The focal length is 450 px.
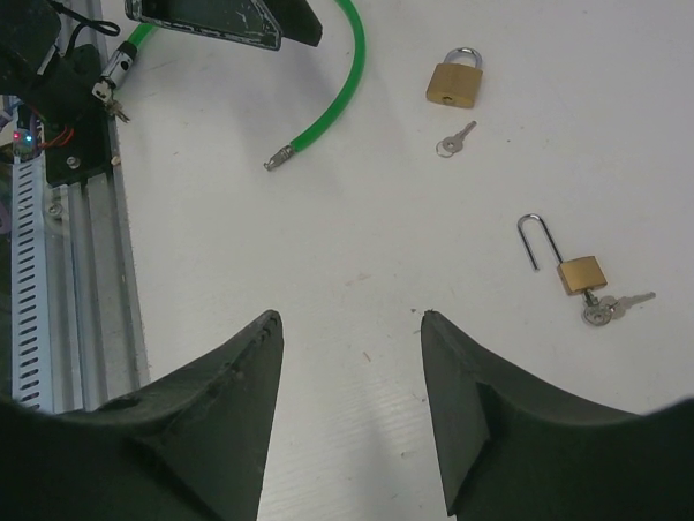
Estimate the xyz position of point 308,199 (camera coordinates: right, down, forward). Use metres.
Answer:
(-0.037, -0.058, 0.432)

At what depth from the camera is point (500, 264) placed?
377mm

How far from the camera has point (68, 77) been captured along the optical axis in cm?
47.8

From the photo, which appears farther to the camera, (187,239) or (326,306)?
(187,239)

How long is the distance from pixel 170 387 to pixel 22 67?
0.474m

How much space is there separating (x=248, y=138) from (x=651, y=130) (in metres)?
0.390

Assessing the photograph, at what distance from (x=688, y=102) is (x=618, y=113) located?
6.4cm

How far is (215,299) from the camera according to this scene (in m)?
0.405

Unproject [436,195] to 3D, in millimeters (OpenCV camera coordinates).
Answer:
(82, -60, 413)

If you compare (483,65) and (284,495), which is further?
(483,65)

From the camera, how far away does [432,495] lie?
0.317 meters

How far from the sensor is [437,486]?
0.319 metres

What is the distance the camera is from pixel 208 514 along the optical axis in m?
0.076

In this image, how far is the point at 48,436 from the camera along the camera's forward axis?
0.041m

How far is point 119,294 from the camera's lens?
1.397 ft

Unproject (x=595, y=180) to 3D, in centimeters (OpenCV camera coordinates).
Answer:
(22.2, -7.2, 39.5)

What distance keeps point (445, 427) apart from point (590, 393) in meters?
0.273

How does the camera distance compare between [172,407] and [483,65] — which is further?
[483,65]

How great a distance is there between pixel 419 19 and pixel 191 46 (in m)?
0.270

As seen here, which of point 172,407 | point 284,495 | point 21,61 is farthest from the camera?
point 21,61

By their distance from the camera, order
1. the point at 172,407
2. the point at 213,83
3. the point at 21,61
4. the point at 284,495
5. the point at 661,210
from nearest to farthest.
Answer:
the point at 172,407 < the point at 284,495 < the point at 661,210 < the point at 21,61 < the point at 213,83

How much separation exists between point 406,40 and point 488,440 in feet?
1.648

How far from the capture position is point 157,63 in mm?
539
